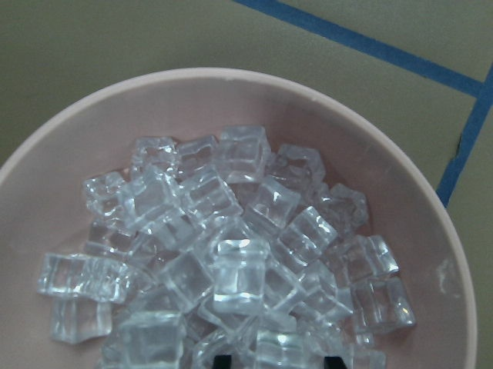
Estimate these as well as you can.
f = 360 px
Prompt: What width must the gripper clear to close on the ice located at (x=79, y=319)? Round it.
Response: 1 in

